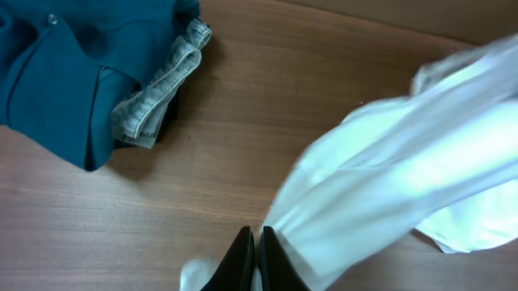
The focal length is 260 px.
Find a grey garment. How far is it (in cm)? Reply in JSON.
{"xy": [139, 112], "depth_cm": 28.6}
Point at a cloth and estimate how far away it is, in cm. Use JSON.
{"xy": [418, 152], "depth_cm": 25.4}
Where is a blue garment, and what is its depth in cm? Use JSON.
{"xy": [69, 39], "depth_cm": 24.8}
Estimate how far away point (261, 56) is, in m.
0.43
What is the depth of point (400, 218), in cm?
24.8
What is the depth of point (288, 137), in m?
0.40
